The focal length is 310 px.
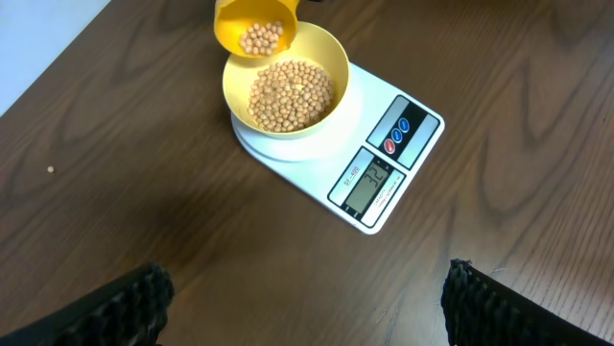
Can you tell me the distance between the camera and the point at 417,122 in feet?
1.094

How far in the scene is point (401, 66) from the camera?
1.233 ft

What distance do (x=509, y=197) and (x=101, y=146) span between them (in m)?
0.468

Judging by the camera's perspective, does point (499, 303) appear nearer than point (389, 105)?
Yes

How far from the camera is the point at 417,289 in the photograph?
30.0 cm

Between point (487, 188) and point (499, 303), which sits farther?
point (487, 188)

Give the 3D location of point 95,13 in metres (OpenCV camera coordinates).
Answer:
(-0.307, -0.228, 0.441)

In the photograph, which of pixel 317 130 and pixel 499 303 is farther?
pixel 317 130

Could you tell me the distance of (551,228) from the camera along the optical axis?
0.308 meters

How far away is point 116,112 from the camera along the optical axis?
0.388 meters

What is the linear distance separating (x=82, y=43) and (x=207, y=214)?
315 millimetres

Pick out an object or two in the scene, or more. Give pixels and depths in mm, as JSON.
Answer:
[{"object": "bowl", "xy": [336, 58], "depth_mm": 303}]

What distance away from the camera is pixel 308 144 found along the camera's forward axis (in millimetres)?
313

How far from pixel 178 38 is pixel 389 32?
27.7 centimetres

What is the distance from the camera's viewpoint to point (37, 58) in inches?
16.13

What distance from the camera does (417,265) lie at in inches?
12.09

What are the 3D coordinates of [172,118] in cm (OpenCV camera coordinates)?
(-16.8, -6.7, 37.9)

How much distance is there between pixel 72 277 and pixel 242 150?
0.226m
